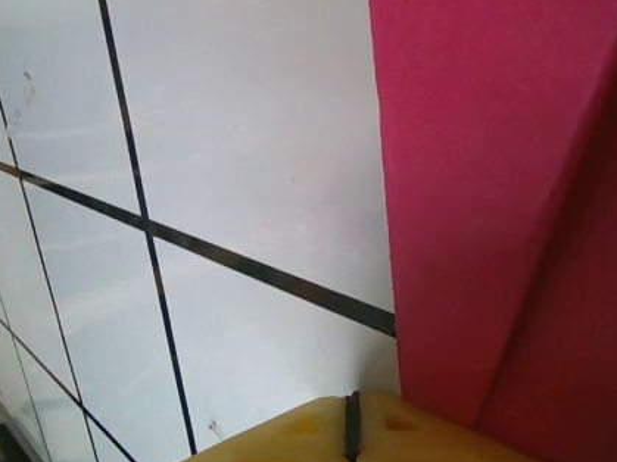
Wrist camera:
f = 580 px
Query: Which of the sheet @ [579, 119] and the point at [262, 103] is at the greater distance from the camera? Tell me briefly.
Result: That's the point at [262, 103].
Query: Which of the point at [289, 297] and the point at [19, 109] is at the greater distance from the camera? Tell me briefly.
Result: That's the point at [19, 109].
Query: Which of the point at [206, 189] and the point at [242, 64] is at the greater distance from the camera? Tell me briefly.
Result: That's the point at [206, 189].
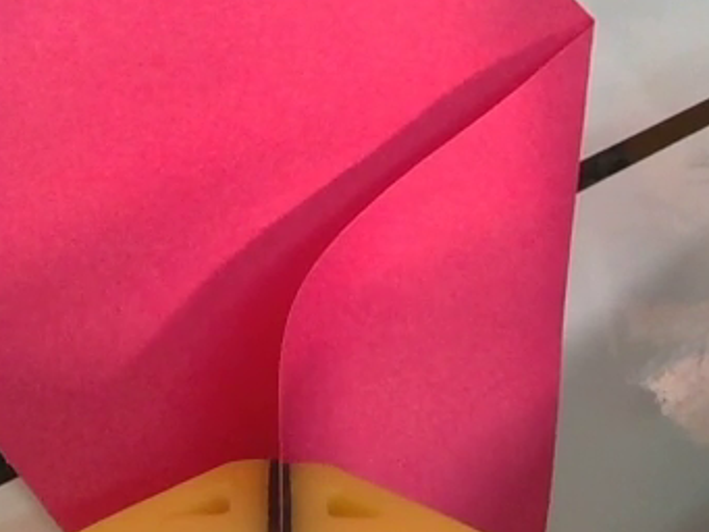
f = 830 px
Query: Which of the point at [7, 242] and the point at [468, 323] is at the greater distance from the camera? Tell me briefly.
Result: That's the point at [468, 323].
Query: Which of the point at [653, 508] and the paper @ [127, 57] is at the greater distance from the camera? Tell me briefly.
Result: That's the point at [653, 508].
Query: Which of the point at [59, 352] and the point at [531, 158] is at the greater distance from the camera? Tell me briefly.
Result: That's the point at [531, 158].
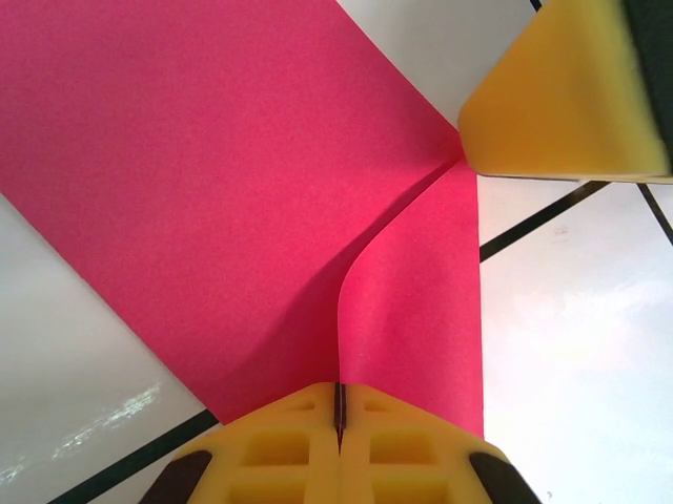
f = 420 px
Query: Which of the point at [523, 439] and the point at [33, 365] is at the greater distance from the camera? Tell me briefly.
Result: That's the point at [523, 439].
